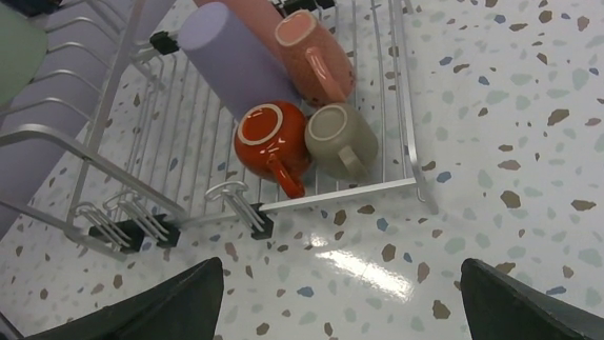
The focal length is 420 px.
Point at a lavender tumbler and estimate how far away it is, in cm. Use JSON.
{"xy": [242, 71], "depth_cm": 41.6}
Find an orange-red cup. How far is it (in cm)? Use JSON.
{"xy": [269, 144], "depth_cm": 40.2}
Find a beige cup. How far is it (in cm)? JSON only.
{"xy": [342, 143], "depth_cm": 38.0}
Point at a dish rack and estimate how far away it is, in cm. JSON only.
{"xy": [181, 178], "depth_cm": 57.4}
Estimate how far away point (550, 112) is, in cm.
42.2
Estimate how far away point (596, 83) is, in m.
0.42
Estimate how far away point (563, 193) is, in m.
0.39
